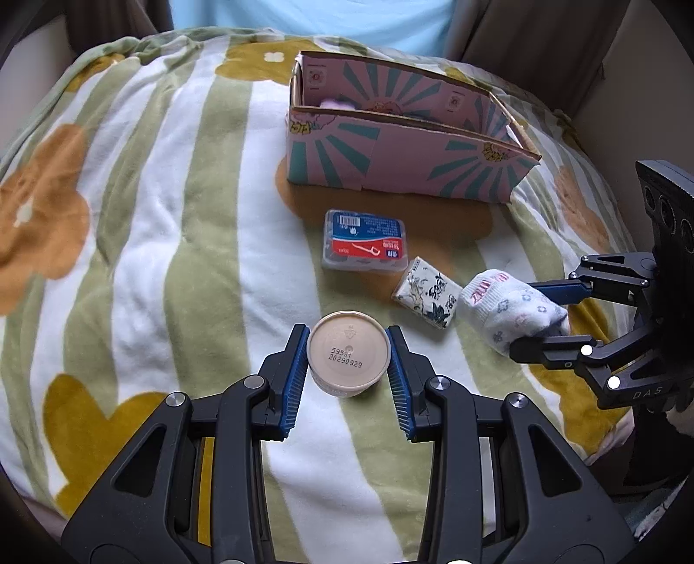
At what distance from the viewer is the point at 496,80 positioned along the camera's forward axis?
27.10 inches

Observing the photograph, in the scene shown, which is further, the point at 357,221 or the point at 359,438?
the point at 357,221

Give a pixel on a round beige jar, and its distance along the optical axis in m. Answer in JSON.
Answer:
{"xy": [348, 361], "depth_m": 0.101}

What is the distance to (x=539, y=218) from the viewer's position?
35.5 cm

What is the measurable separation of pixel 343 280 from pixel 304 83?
0.291m

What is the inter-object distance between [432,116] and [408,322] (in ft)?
1.099

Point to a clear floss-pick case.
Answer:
(364,244)

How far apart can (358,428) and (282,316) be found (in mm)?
118

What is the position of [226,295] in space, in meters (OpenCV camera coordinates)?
(-0.104, 0.025, 0.213)

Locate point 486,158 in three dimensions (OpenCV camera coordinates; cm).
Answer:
(16.5, -12.7, 27.0)

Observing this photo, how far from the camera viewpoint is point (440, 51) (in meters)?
0.797

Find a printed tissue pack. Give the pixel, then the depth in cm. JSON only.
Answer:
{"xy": [427, 297], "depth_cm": 24.7}

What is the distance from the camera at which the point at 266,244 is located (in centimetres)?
25.1

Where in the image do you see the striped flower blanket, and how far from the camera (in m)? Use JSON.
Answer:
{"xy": [152, 239], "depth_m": 0.236}

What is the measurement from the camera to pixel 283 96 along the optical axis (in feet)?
1.201

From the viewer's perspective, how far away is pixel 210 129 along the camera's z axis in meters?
0.305

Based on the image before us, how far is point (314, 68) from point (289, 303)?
321 millimetres

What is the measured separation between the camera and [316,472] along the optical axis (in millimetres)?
161

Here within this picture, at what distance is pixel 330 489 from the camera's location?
150 mm

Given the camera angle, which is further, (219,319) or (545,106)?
(545,106)

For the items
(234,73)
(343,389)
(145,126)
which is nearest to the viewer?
(343,389)
